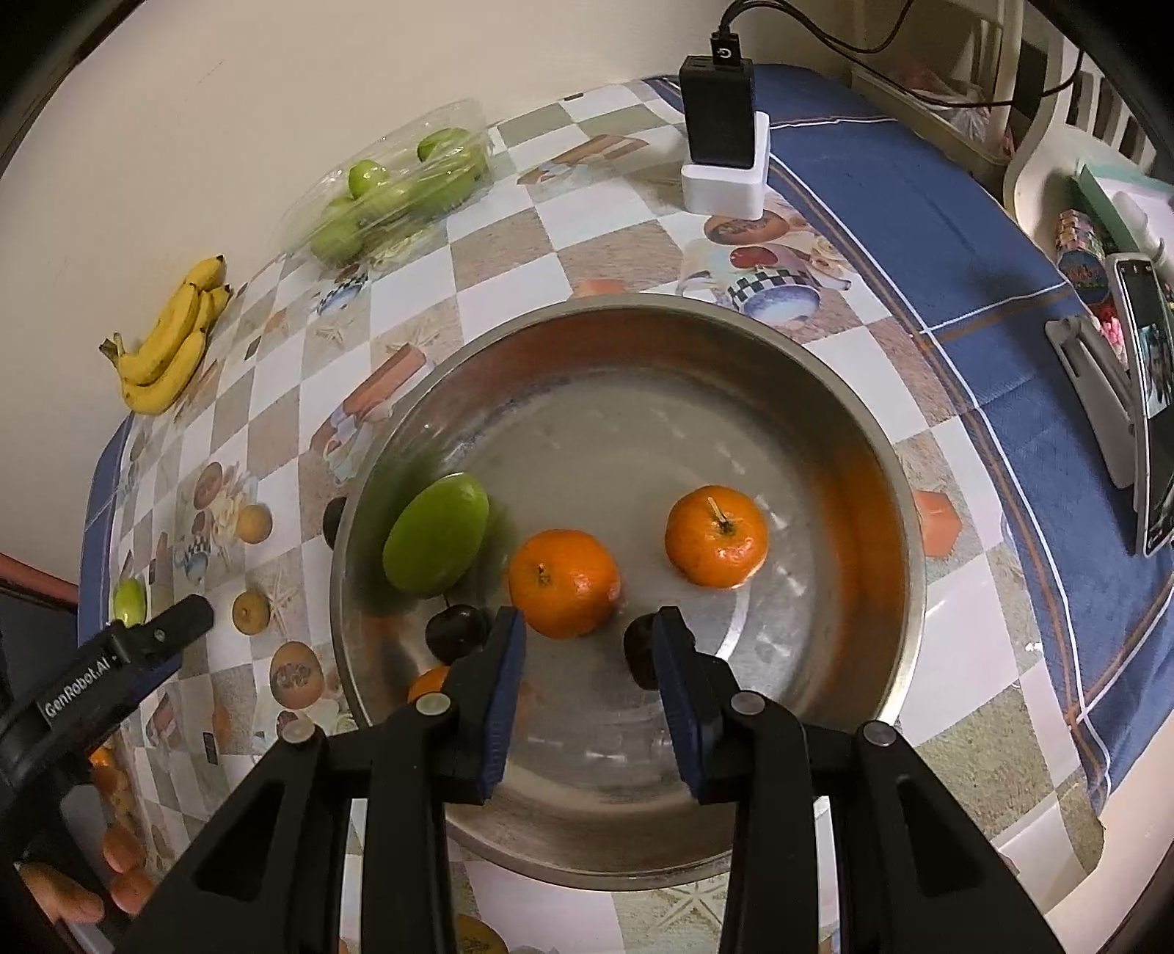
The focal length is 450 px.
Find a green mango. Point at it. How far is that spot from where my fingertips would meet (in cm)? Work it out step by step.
Where the fingertips would meet: pixel (588, 628), depth ≈ 12.9 cm
Green mango: pixel (437, 544), depth ≈ 17.4 cm
Forward = object depth − fingertip depth = 17.4 − 12.9 = 4.5 cm
Right of the fingertips ≈ -6.0 cm
Down from the fingertips ≈ -2.1 cm
Total distance = √(forward² + right² + down²) = √(4.5² + (-6.0)² + (-2.1)²) = 7.8 cm
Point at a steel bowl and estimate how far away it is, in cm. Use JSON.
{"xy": [844, 412], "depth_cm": 14.3}
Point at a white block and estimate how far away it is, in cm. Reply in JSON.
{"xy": [724, 192], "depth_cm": 20.6}
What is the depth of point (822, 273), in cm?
19.4
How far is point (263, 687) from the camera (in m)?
0.210
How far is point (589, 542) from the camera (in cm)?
15.9
